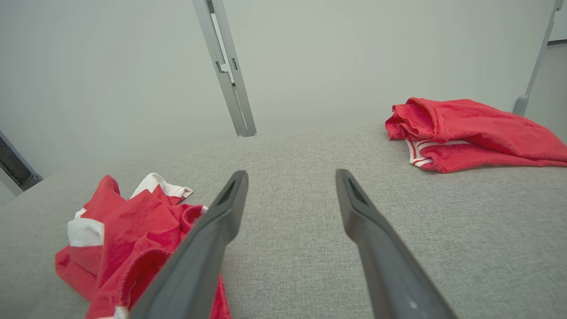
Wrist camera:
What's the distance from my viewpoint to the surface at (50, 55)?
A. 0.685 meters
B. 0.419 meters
A
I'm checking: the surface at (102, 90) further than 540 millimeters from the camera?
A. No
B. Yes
B
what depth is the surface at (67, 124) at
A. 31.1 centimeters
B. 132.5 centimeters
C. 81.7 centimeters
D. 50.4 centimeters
C
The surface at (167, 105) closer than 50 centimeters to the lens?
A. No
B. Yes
A
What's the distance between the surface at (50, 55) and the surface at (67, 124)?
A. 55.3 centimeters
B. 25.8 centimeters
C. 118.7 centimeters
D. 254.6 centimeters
B
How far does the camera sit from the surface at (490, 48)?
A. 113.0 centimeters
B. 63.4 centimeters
B
